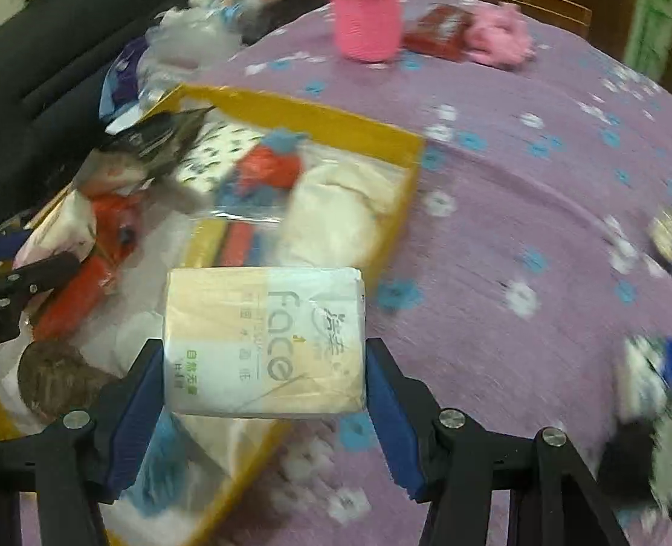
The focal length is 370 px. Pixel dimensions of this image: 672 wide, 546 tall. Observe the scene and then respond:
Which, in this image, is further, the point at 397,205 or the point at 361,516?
the point at 397,205

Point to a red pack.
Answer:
(439, 28)

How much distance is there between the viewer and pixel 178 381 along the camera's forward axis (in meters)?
0.097

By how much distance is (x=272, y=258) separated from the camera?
0.720 ft

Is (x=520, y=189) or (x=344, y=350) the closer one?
(x=344, y=350)

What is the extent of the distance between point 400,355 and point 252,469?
0.100 m

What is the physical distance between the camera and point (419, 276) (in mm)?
230

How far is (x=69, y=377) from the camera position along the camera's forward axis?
0.521 feet

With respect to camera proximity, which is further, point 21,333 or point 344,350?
point 21,333

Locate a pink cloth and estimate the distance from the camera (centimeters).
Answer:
(500, 31), 36.2 centimeters

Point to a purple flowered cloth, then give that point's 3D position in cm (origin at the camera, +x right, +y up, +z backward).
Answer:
[554,191], at (18.2, 6.1, -26.2)

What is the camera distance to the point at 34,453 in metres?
0.052

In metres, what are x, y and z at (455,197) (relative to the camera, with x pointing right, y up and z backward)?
(0.090, 0.053, -0.263)

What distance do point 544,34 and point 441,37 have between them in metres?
0.215

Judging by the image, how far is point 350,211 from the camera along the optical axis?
22.0cm

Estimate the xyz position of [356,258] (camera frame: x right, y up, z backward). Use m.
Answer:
(0.012, 0.008, -0.213)

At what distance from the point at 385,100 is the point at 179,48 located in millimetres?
752

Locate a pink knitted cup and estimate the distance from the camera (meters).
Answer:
(367,10), 0.316 meters

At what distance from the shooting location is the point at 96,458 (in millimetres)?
57

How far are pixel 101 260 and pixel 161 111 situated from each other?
14.0 cm

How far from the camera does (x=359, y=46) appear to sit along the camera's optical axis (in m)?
0.357
